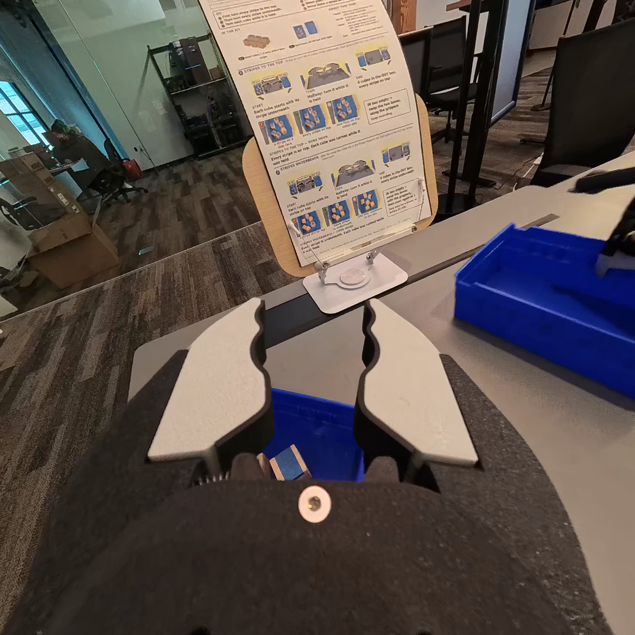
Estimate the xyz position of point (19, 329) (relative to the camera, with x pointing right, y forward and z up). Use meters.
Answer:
(-2.553, 2.282, -0.101)

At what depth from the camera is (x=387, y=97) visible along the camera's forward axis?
444 mm

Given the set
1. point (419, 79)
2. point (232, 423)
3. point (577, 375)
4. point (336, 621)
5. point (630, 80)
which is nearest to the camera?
point (336, 621)

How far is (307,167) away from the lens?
439 millimetres

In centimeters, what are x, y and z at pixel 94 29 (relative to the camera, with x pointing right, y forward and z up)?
(-362.8, 433.3, 468.2)

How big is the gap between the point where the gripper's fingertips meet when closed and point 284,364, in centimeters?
39.4

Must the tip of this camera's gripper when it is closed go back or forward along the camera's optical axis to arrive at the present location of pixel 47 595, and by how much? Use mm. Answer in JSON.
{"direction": "back", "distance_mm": 103}

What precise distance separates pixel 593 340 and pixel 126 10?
726.2cm

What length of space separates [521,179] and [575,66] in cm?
149.9

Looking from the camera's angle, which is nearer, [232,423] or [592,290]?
[232,423]

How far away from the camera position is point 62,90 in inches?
187.46

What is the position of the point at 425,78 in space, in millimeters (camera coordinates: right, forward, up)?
(356, 881, 790)

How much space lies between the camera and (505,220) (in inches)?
28.20

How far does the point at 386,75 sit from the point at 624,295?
544 mm

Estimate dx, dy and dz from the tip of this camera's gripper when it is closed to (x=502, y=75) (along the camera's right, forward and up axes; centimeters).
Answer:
(54.9, 64.4, 70.7)

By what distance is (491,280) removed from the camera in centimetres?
56.6

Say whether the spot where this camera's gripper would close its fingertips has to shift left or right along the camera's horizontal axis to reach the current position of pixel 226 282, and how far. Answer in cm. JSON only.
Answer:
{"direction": "left", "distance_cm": 72.5}

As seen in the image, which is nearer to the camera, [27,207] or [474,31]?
[474,31]

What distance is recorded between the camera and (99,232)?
2.820 metres

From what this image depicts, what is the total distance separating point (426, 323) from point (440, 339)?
4.5 centimetres

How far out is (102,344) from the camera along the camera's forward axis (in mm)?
1879

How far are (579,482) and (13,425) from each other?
94.79 inches

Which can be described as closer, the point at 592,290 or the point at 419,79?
the point at 592,290

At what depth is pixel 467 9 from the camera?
1.888 metres

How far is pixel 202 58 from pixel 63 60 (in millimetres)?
2286

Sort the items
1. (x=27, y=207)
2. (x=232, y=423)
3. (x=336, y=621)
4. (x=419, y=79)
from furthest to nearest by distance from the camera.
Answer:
(x=27, y=207) > (x=419, y=79) > (x=232, y=423) > (x=336, y=621)

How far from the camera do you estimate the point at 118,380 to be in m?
1.601
